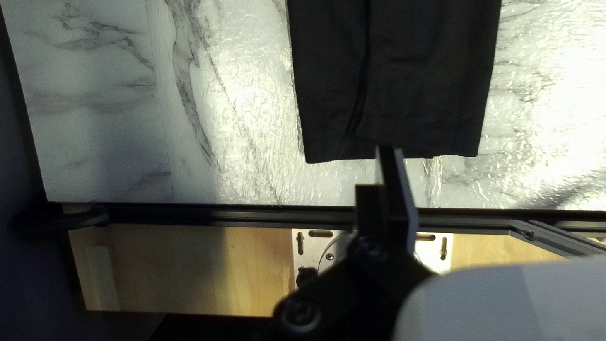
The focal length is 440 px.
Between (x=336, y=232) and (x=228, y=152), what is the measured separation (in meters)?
0.155

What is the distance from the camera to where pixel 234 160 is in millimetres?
519

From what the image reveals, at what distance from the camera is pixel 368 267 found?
0.335 ft

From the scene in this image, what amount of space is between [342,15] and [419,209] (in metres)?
0.225

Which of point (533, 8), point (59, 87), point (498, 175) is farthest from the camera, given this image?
point (59, 87)

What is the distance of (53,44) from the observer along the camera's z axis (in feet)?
1.656

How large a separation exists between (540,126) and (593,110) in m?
0.053

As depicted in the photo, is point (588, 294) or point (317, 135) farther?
point (317, 135)

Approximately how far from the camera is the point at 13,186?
1.826 ft

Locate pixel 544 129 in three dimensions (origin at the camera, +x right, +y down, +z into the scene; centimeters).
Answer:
(24.9, -4.2, 45.2)

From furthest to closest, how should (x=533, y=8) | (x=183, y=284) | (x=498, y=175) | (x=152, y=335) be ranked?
(x=152, y=335), (x=183, y=284), (x=498, y=175), (x=533, y=8)

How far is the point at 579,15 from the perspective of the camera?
412 mm

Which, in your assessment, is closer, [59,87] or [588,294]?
[588,294]

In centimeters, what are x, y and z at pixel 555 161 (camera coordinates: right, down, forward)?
(26.6, -1.0, 46.1)

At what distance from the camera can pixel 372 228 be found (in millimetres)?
121

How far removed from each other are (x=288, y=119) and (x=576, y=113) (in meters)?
0.298

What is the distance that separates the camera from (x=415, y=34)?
0.437 metres

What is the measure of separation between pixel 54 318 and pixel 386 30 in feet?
1.828

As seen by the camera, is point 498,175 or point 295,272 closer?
point 498,175

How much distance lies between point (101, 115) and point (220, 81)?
0.474 feet

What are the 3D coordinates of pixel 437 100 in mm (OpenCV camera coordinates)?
(137, -71, 453)

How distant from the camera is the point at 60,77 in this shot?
0.516 meters

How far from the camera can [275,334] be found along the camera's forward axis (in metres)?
0.098
